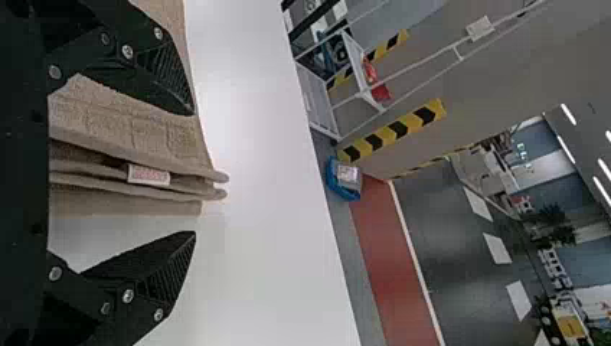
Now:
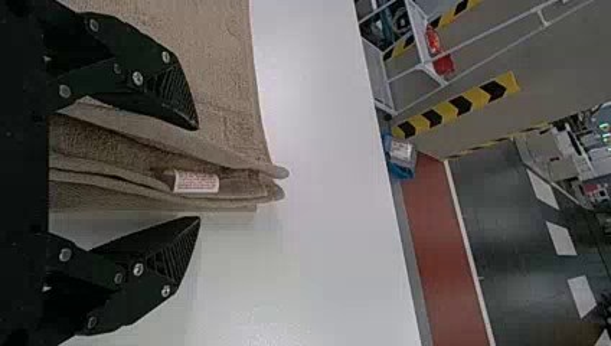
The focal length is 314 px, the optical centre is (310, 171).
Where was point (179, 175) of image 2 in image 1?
moved
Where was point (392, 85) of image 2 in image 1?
[336, 112]
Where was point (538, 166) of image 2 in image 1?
[472, 183]
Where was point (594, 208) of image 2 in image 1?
[521, 218]
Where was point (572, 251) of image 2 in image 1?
[508, 259]
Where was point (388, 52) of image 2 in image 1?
[330, 82]
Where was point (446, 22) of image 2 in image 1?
[380, 55]
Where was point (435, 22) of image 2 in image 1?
[371, 55]
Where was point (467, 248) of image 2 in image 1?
[415, 262]
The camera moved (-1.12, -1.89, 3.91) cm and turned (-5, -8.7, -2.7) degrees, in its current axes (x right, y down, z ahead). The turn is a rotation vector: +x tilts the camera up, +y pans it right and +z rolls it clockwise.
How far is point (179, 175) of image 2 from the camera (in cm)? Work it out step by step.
Same point in image 1: it moved, so can't triangulate
Depth by eye ≈ 20.1 cm
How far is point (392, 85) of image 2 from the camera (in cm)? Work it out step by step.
Same point in image 1: (336, 112)
Lens distortion: small
Without the rotation = (336, 112) rotated by (5, 8.7, 2.7) degrees = (390, 84)
Shift in x = 390 - 392 = -2 px, too small to triangulate
Depth by eye ≈ 225.6 cm
